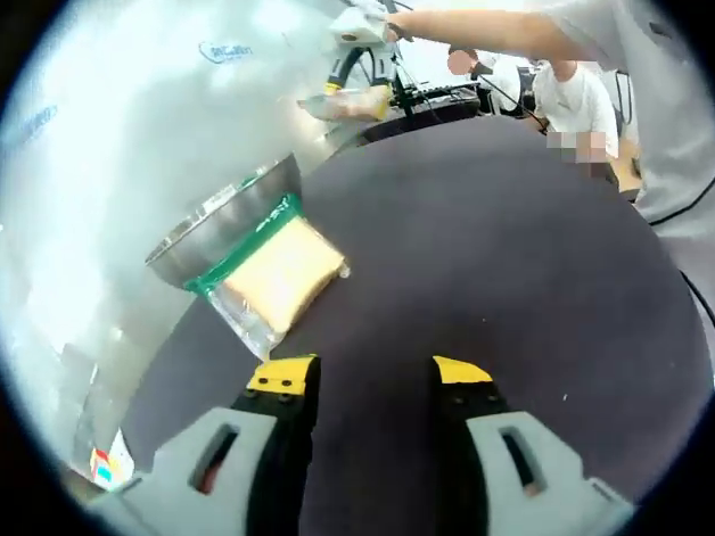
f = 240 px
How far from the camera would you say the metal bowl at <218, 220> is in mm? The metal bowl at <218, 220> sits about 199 millimetres away.
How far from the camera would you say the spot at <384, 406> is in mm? The spot at <384, 406> sits about 136 millimetres away.
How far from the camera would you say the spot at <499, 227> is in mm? The spot at <499, 227> sits about 218 millimetres away.
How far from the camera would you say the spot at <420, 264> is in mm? The spot at <420, 264> sits about 227 millimetres away.
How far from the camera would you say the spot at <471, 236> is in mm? The spot at <471, 236> sits about 225 millimetres away.
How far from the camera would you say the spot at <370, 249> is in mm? The spot at <370, 249> sits about 281 millimetres away.
